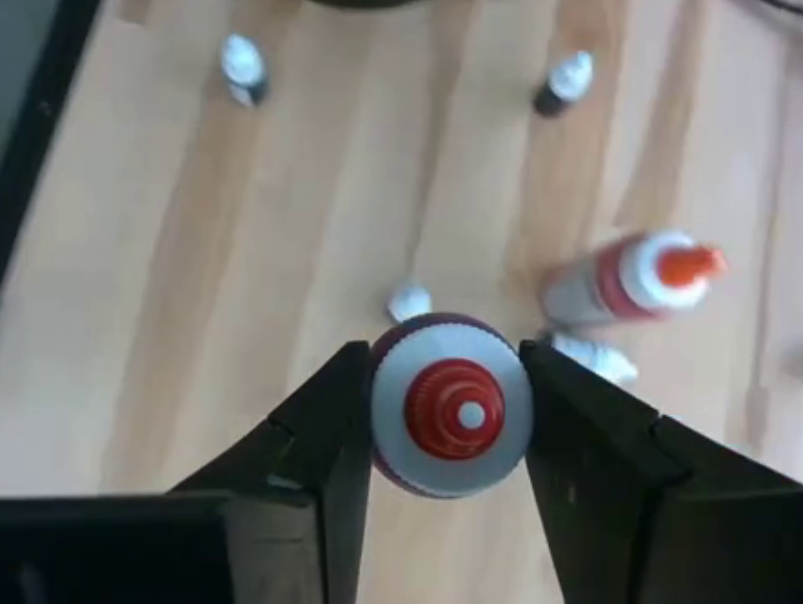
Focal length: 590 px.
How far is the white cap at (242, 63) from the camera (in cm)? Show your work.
Actual size ≈ 2.2 cm
Endpoints: (242, 37), (242, 84)
Size in the image = 84 - 37 = 47 px
Distance from the camera = focal length × actual size / size in the image = 590 × 2.2 / 47 = 27.6 cm
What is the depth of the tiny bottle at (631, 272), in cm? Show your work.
Actual size ≈ 3.2 cm
Endpoints: (626, 237), (638, 319)
Size in the image = √((638 - 626)² + (319 - 237)²) = 83 px
Distance from the camera = focal length × actual size / size in the image = 590 × 3.2 / 83 = 22.7 cm
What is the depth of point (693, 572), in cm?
5.8
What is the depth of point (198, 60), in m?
0.303
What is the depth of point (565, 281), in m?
0.276
